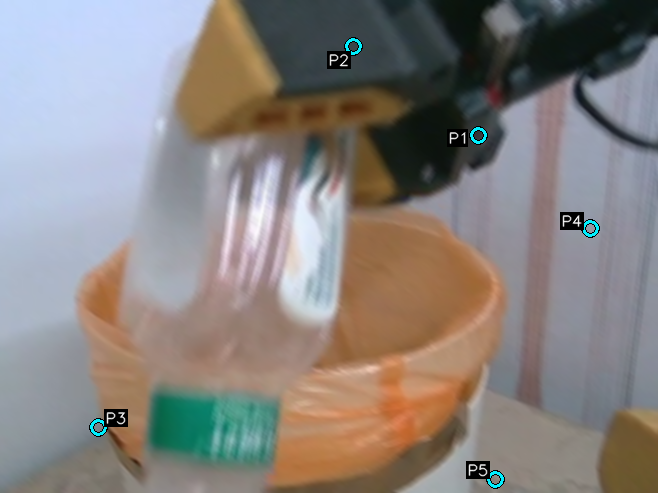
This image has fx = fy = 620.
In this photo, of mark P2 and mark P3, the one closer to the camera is mark P2.
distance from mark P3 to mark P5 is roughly 18.0 inches
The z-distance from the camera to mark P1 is 8.0 inches.
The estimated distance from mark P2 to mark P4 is 25.7 inches.
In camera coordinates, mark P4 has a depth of 29.2 inches.
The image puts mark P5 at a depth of 25.9 inches.
